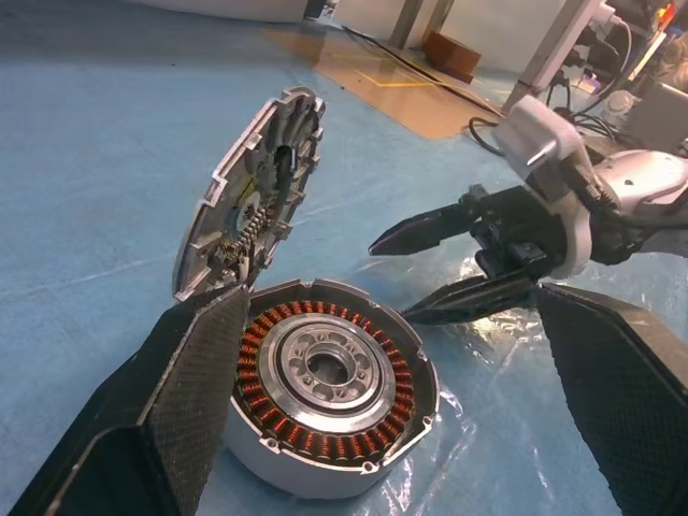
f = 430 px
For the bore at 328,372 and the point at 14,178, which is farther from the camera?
point at 14,178
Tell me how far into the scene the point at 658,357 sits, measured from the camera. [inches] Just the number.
2.5
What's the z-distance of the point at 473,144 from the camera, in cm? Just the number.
60.6
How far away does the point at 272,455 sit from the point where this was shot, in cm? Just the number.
13.9
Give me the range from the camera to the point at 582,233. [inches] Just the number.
9.1
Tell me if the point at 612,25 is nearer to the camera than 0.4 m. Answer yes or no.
No
